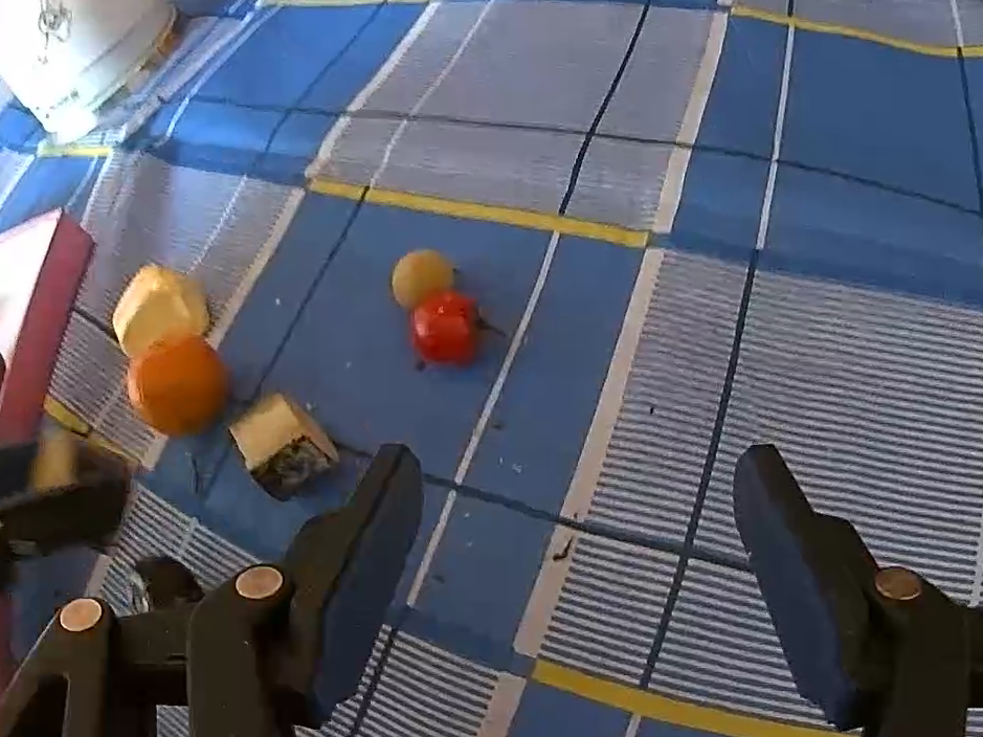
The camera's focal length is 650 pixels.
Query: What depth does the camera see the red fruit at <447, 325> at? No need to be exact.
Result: 22cm
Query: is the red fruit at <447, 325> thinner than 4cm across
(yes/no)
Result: Yes
